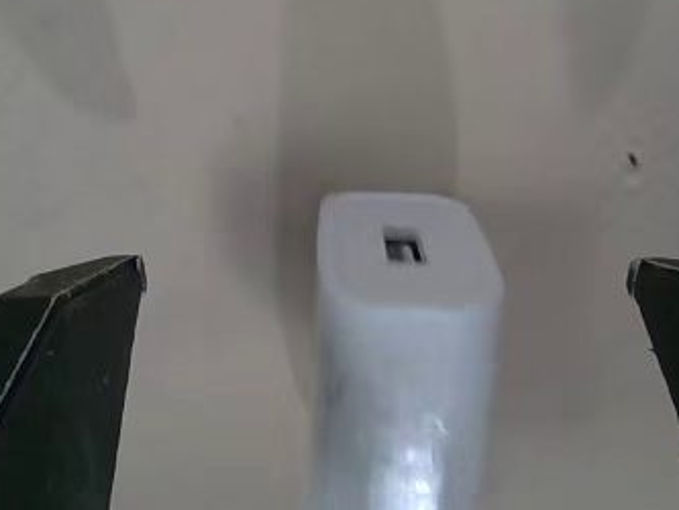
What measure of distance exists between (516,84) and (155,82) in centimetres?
5.4

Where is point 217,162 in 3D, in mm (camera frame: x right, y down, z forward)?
(-19, -14, 123)

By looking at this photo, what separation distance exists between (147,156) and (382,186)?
0.04 metres

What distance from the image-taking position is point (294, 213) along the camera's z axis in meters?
0.13

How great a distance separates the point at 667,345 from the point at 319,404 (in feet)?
0.15

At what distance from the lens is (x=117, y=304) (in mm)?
96

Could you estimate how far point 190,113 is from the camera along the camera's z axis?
4.73 inches

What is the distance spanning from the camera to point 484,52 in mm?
119

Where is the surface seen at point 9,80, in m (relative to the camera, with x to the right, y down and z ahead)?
(-0.049, -0.026, 0.117)

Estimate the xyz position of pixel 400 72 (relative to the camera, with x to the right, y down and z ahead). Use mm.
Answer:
(9, -27, 119)

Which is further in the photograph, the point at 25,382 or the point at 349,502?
the point at 349,502

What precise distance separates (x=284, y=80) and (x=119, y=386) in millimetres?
50

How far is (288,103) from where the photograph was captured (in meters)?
0.12

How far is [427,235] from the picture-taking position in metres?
0.11

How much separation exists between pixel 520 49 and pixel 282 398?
0.222 feet

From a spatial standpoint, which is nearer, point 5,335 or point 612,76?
point 5,335

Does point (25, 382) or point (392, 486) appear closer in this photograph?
point (25, 382)

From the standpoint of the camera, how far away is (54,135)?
0.12m

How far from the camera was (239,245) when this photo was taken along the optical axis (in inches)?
5.06

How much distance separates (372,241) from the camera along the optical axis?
113 millimetres

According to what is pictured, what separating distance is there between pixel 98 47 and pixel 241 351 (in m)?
0.05
